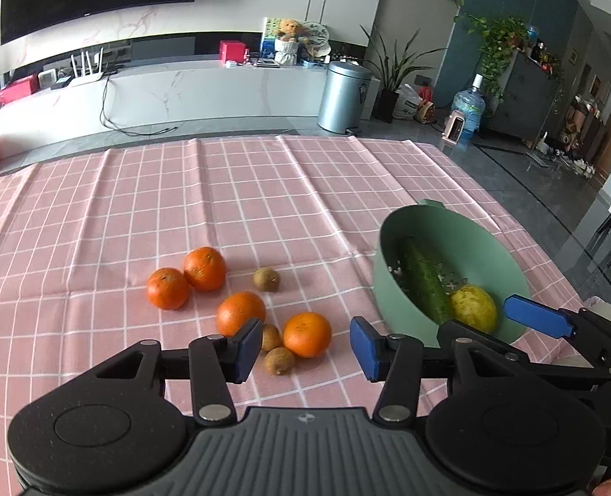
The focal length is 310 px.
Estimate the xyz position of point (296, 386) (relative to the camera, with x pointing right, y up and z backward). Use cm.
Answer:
(-0.8, -12.4, -25.6)

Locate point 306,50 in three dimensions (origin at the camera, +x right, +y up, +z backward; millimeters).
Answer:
(5, 1230, -1627)

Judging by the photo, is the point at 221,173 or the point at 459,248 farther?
the point at 221,173

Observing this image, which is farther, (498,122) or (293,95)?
(498,122)

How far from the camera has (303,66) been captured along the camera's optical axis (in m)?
1.636

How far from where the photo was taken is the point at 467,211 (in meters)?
0.533

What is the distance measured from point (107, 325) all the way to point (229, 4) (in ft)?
6.005

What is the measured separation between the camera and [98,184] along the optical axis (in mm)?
404

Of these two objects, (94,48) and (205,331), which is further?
(94,48)

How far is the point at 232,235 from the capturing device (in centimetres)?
37.6

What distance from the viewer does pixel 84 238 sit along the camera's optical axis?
1.067 ft

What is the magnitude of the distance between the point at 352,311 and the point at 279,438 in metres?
0.280

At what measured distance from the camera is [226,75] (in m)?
1.427

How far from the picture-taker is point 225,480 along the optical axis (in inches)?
1.56

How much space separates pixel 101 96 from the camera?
3.906ft

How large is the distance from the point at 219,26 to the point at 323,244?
5.627 feet

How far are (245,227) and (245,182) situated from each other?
0.107 metres

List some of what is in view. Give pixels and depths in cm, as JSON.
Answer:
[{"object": "kiwi", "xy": [266, 279], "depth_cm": 31.1}, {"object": "yellow pear", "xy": [474, 307], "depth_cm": 28.3}, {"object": "green colander bowl", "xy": [476, 254], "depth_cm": 35.9}, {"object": "cucumber", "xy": [423, 279], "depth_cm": 31.1}, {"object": "pink cloth", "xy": [221, 207], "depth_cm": 41.2}, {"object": "metal bin", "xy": [343, 96], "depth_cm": 153.1}]
